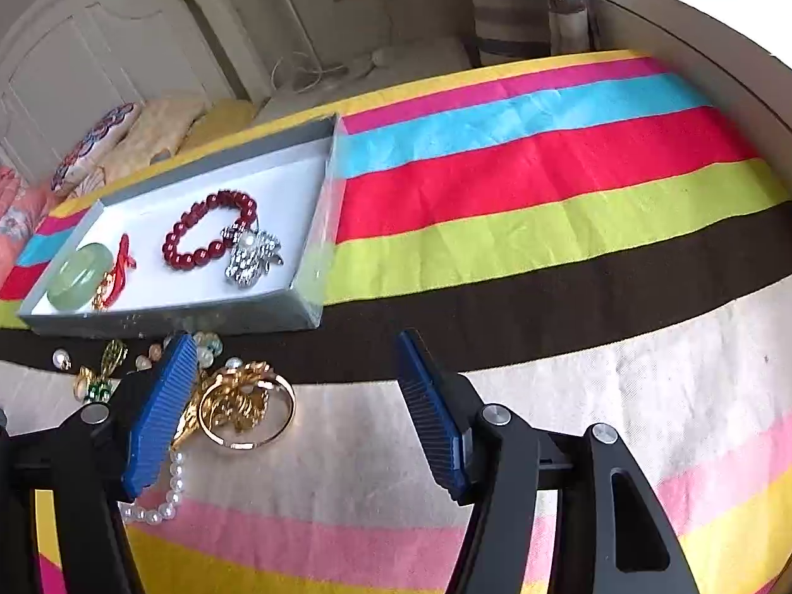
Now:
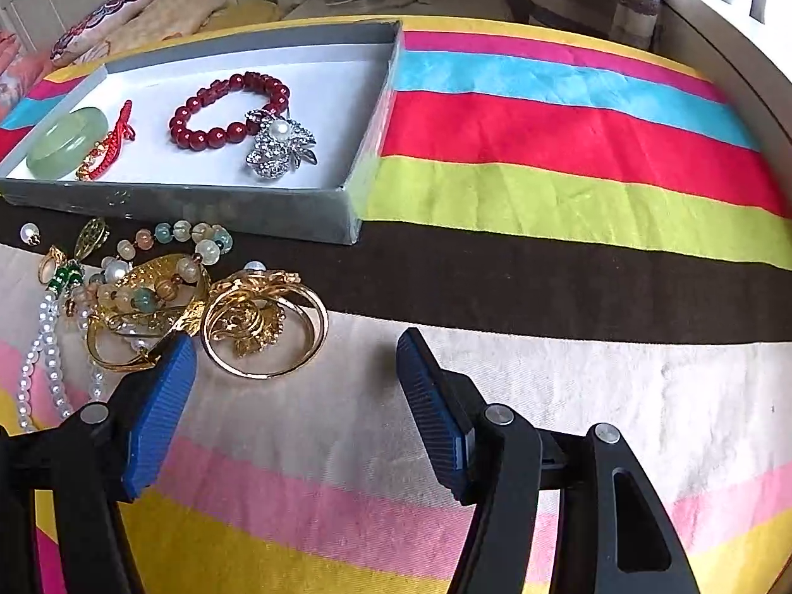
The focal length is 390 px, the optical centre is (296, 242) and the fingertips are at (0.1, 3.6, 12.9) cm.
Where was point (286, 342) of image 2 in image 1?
[272, 416]
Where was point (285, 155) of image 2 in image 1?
[255, 263]
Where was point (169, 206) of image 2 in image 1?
[171, 323]
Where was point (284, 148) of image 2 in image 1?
[254, 257]
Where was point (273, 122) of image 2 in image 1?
[242, 236]
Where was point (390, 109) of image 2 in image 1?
[339, 198]
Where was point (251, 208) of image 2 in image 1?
[234, 314]
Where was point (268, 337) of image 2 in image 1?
[257, 415]
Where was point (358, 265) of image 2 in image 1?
[321, 345]
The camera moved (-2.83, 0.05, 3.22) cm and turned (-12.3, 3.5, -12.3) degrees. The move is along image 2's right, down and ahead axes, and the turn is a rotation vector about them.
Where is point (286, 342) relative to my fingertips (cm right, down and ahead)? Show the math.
Same point in image 1: (272, 416)
Lens distortion: small
Corrected for the turn = (272, 416) rotated by (12.3, -3.5, 12.3) degrees = (225, 314)
Shift in x = 225 - 286 = -61 px
Pixels from centre = 225 - 296 = -71 px
Depth = (focal length * move right - pixels from centre * move ahead) / shift = (390 * (-2.83) - (-71) * 3.22) / (-61) = (-1103.7 - (-228.62)) / (-61) = -875.08 / (-61) = 14.3 cm
Right of the camera = (x - centre x) * depth / focal length = (286 - 296) * 14.3 / 390 = -0.4 cm
Down from the camera = (y - centre y) * depth / focal length = (342 - 242) * 14.3 / 390 = 3.7 cm
Offset = (right, down, depth) - fingertips = (-0.4, 3.7, 14.3) - (0.1, 3.6, 12.9) = (-0.5, 0.1, 1.4) cm
Between the fingers? maybe
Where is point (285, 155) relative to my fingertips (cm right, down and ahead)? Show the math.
Same point in image 1: (255, 263)
Lens distortion: small
Corrected for the turn = (255, 263) rotated by (12.3, -3.5, 12.3) degrees = (236, 167)
Shift in x = 236 - 285 = -49 px
Pixels from centre = 236 - 296 = -60 px
Depth = (focal length * move right - pixels from centre * move ahead) / shift = (390 * (-2.83) - (-60) * 3.22) / (-49) = (-1103.7 - (-193.2)) / (-49) = -910.5 / (-49) = 18.6 cm
Right of the camera = (x - centre x) * depth / focal length = (285 - 296) * 18.6 / 390 = -0.5 cm
Down from the camera = (y - centre y) * depth / focal length = (155 - 242) * 18.6 / 390 = -4.1 cm
Offset = (right, down, depth) - fingertips = (-0.5, -4.1, 18.6) - (0.1, 3.6, 12.9) = (-0.6, -7.7, 5.7) cm
Between the fingers? no
